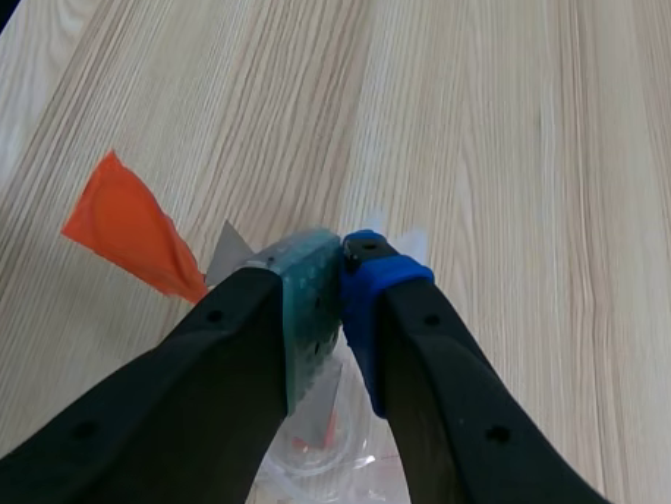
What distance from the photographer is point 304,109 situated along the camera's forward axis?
1.186 feet

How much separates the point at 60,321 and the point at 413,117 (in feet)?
0.793

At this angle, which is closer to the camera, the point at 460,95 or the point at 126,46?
the point at 126,46

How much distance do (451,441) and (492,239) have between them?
1.023 feet

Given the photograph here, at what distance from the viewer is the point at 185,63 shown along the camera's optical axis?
13.82 inches

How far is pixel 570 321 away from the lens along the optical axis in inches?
13.95

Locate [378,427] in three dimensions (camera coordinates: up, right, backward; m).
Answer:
(-0.090, 0.023, -0.297)

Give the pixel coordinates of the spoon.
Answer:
(138, 232)

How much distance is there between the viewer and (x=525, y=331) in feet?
1.126

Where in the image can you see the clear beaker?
[320,463]

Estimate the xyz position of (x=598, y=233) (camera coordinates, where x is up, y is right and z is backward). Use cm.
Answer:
(1.3, 18.6, -38.9)

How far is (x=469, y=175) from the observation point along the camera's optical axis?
378 mm

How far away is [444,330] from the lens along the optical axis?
8.9 cm

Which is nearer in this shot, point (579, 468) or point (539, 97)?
point (579, 468)

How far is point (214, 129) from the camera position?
13.33 inches

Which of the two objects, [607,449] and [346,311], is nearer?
[346,311]

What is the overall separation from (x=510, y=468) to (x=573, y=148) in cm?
40.2

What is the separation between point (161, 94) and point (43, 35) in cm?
7.1

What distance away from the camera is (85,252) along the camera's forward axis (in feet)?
0.964
